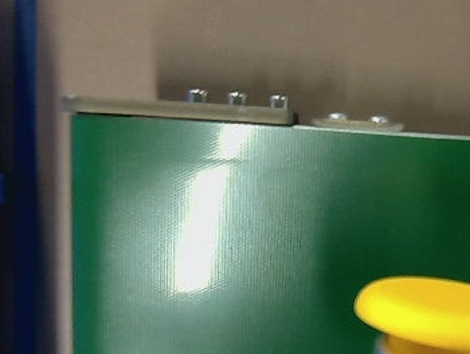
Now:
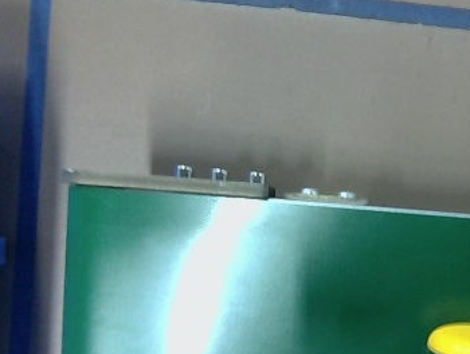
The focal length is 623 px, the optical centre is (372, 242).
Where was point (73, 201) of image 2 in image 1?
[75, 131]
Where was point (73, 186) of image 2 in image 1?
[75, 115]
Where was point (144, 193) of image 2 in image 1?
[154, 121]
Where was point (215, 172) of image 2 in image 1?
[232, 97]
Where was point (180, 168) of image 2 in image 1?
[193, 93]
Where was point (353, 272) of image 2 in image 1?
[386, 205]
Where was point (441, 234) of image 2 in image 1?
out of view
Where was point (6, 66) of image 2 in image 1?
out of view
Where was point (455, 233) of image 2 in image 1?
out of view
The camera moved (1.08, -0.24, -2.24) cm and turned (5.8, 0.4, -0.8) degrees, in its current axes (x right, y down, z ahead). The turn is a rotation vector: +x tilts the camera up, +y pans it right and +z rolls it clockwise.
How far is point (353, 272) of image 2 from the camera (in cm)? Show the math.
Match in image 1: (386, 205)
Lens distortion: small
Corrected for the turn = (386, 205) rotated by (-5.8, -0.4, 0.8) degrees = (382, 268)
Shift in x = 382 − 353 = 29 px
Pixels from centre = 382 − 372 = 10 px
Depth = (focal length × move right − pixels from centre × move ahead) ÷ shift = (623 × 1.08 − 10 × (-2.24)) ÷ 29 = (672.84 − (-22.4)) ÷ 29 = 695.24 ÷ 29 = 24.0 cm
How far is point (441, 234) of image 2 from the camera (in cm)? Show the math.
Match in image 1: out of view, so can't triangulate
Estimated depth ≈ 24.6 cm
